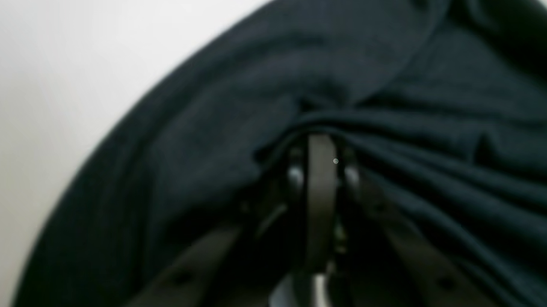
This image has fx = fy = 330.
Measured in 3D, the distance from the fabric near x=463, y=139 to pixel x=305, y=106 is 7.1 cm.
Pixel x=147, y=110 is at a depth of 12.3 cm.
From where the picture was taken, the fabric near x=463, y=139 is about 13.5 cm away.
